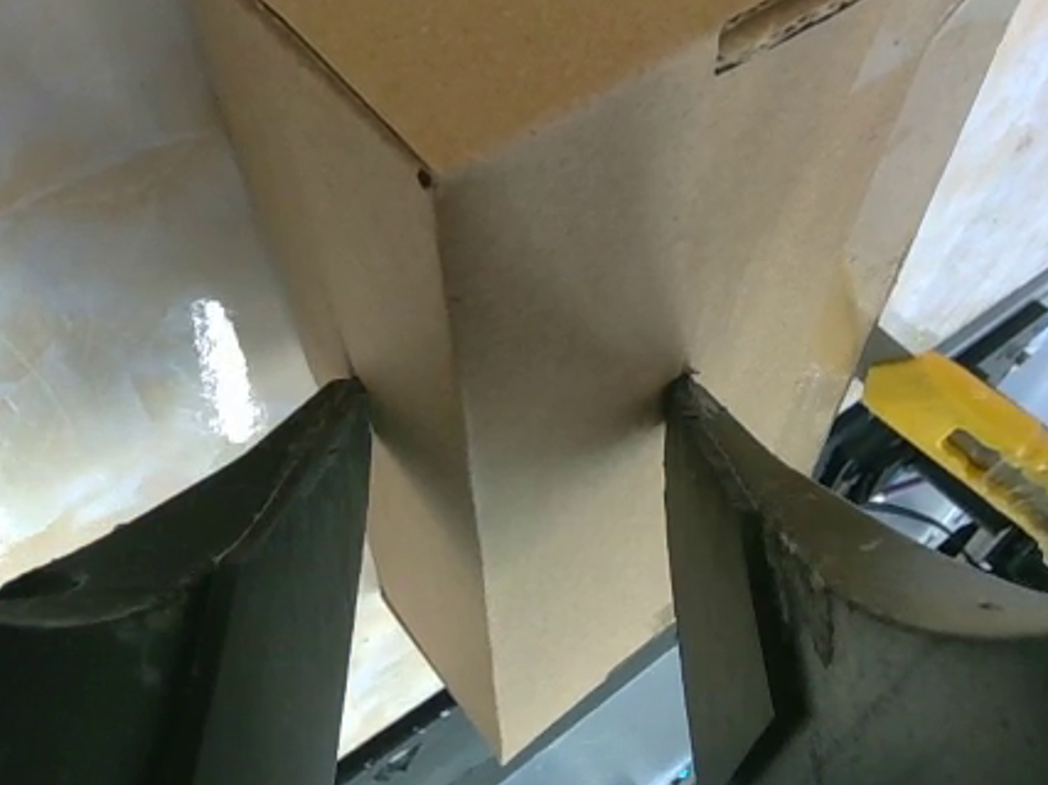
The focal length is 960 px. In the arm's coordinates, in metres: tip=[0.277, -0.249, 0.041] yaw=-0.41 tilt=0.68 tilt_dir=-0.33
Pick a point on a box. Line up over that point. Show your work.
Box: pixel (601, 55)
Where the gripper would land: (513, 403)
Offset right in the image: about -0.004 m
Offset up in the image: about 0.075 m
Image right, in the arm's axes = (cos(yaw), sin(yaw)) = (cos(-0.41), sin(-0.41)) = (0.917, -0.399)
Image up, in the arm's axes = (-sin(yaw), cos(yaw)) = (0.399, 0.917)
Move = offset right * image right + offset up * image up = -0.004 * (0.917, -0.399) + 0.075 * (0.399, 0.917) = (0.026, 0.070) m
Target = tip + move = (0.277, -0.249) + (0.026, 0.070) = (0.303, -0.179) m
Length of the move = sqrt(0.026^2 + 0.070^2) = 0.075 m
Lined up before the move (within 0.02 m)? 0.075 >= 0.02, so no
